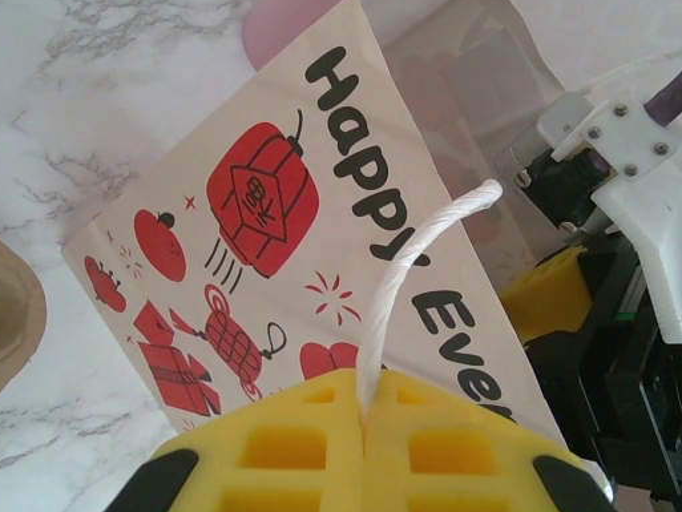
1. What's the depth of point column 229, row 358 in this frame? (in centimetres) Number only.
24.9
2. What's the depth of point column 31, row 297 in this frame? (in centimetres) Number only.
25.8
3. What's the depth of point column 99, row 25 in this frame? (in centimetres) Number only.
37.6
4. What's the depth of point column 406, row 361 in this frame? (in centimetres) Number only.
17.0
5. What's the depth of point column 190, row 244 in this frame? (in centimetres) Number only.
22.9
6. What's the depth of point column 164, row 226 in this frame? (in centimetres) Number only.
23.8
